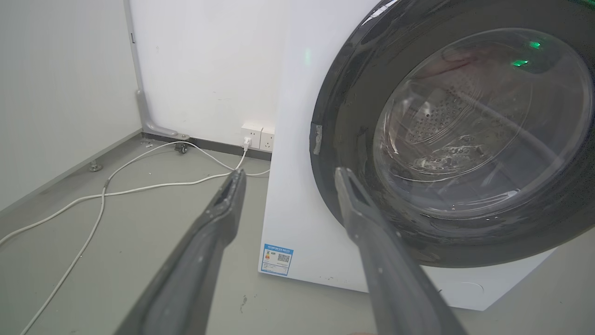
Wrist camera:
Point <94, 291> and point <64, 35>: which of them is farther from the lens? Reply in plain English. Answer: Point <64, 35> is more distant.
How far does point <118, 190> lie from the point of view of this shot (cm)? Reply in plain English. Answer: Point <118, 190> sits about 82.4cm away.
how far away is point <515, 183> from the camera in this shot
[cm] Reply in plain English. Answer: Maybe 37.5cm.
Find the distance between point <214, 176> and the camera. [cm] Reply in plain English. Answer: That's 97.7cm.
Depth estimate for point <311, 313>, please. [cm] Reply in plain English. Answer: Estimated at 55.1cm.
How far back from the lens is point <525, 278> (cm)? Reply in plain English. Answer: It's roughly 67.1cm from the lens.
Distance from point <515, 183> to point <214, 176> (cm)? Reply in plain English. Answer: It comes to 94.2cm.
